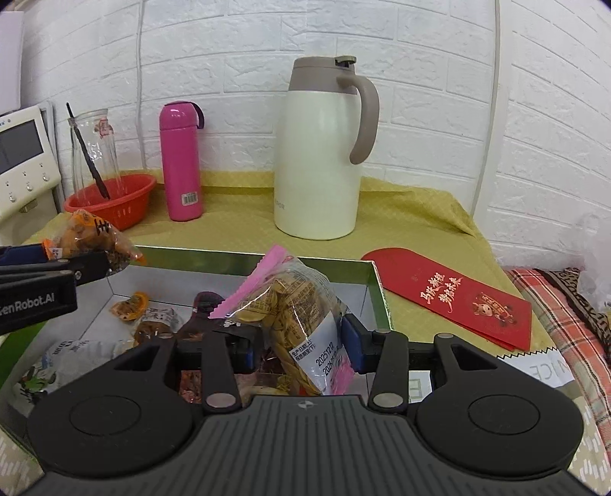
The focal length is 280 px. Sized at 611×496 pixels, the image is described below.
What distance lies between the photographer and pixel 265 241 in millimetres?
409

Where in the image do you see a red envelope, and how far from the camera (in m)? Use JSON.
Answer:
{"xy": [454, 298], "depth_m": 0.298}

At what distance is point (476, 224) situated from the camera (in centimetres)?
50.9

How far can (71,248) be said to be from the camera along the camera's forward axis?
131 millimetres

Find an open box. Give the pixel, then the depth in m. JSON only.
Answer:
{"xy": [376, 290], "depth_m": 0.211}

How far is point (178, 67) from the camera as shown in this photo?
40.4 cm

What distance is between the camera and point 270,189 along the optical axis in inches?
19.70

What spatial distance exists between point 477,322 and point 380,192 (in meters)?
0.287

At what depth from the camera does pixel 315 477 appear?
0.035 m

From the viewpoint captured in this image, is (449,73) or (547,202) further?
(547,202)

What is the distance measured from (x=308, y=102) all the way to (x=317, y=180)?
10.7 centimetres

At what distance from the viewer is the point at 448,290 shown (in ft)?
1.020

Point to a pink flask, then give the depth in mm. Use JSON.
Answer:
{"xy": [179, 160], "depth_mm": 408}

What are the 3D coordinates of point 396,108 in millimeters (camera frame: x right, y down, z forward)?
(151, -238, 427)

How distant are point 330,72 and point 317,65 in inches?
0.79

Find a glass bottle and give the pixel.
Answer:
[93, 148]

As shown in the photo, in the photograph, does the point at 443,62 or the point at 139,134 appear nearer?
the point at 443,62

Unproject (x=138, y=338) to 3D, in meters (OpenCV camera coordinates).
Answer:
(-0.134, 0.072, 0.190)

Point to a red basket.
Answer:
[112,198]

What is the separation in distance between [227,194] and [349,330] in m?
0.443

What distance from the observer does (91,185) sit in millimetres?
394

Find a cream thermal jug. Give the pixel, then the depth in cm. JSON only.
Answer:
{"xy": [319, 152], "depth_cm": 36.0}

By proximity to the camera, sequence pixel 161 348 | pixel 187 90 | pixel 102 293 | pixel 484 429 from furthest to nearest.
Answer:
pixel 187 90, pixel 102 293, pixel 161 348, pixel 484 429
